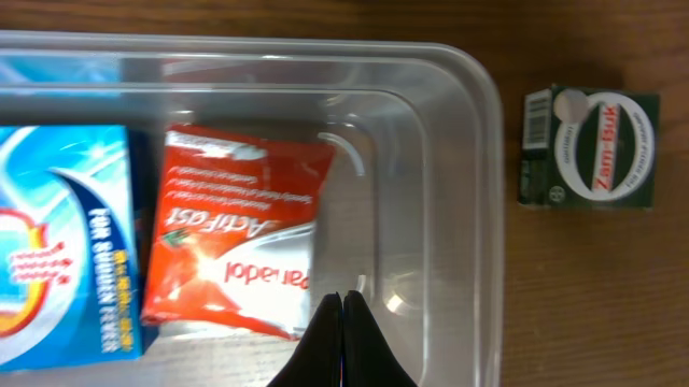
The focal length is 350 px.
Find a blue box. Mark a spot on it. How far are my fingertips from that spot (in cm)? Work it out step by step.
Where the fingertips would meet: at (340, 320), depth ≈ 9.5 cm
Blue box: at (68, 242), depth ≈ 14.5 cm
Ahead = object depth − fingertip depth = 14.5 − 9.5 = 5.0 cm
Right of the fingertips ≈ -11.4 cm
Down from the fingertips ≈ -1.4 cm
Distance = √(ahead² + right² + down²) = √(5.0² + (-11.4)² + (-1.4)²) = 12.5 cm
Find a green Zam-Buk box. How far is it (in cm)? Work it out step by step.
Position in the image: (589, 139)
Edges: (585, 207), (593, 89)
Size in pixels = √((593 − 585)² + (207 − 89)²) = 118 px
Real size ≈ 6.1 cm
Depth = focal length × real size ÷ size in pixels = 350 × 6.1 ÷ 118 = 18.1 cm
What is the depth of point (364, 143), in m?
0.189
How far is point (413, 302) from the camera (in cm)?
19.9
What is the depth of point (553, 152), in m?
0.177
